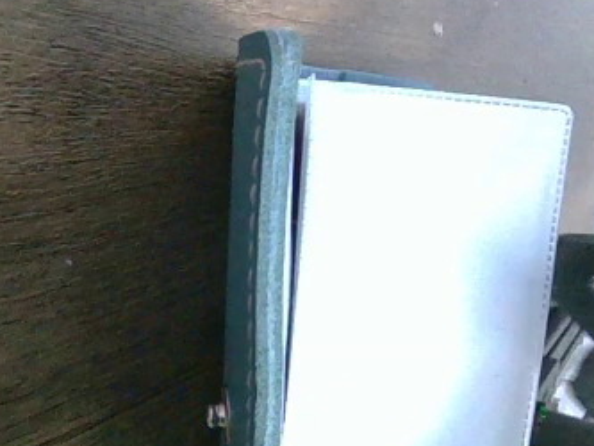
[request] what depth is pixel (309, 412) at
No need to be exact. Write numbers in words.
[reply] sixteen centimetres
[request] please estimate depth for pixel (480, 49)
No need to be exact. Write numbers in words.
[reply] twenty-seven centimetres
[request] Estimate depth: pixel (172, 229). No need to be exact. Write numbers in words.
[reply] thirteen centimetres
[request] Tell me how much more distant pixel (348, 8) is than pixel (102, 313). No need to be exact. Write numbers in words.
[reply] six centimetres
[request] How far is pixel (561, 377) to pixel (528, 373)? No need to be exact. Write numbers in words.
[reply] thirty-seven centimetres
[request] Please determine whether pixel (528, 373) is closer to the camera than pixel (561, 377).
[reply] yes
